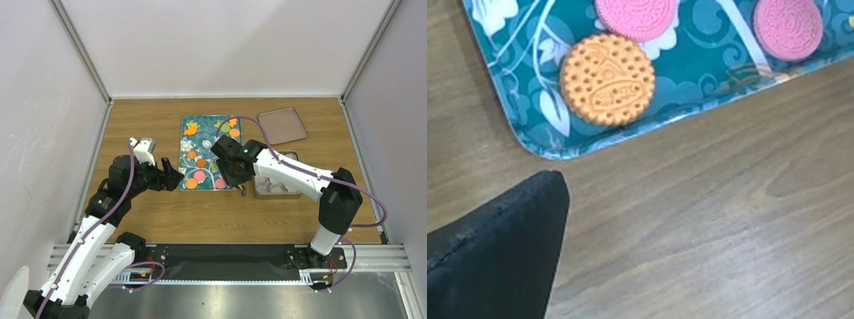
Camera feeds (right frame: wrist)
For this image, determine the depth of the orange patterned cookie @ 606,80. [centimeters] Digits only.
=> 33.1
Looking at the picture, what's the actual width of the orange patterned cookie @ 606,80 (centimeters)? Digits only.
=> 4.8
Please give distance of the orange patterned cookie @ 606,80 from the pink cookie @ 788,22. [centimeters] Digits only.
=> 11.7
